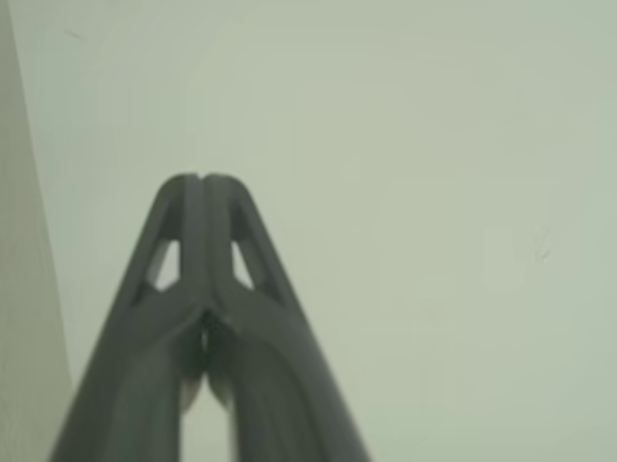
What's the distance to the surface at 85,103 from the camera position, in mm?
553mm
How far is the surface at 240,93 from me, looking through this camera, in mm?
558mm
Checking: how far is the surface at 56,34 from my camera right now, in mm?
520mm
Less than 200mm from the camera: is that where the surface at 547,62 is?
no
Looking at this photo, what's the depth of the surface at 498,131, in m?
0.597m
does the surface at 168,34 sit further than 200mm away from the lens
yes
